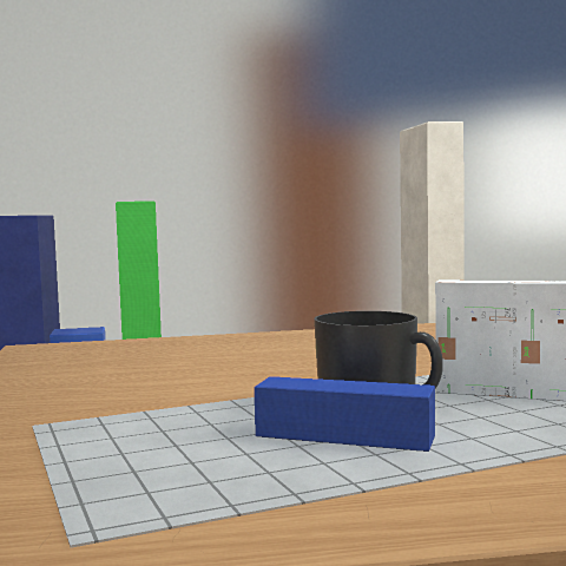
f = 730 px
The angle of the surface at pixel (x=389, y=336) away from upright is 1 deg.
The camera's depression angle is 6 deg.
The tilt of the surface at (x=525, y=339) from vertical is 0 deg.
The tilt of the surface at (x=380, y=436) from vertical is 0 deg.
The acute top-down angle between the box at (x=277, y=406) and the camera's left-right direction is 18 deg.
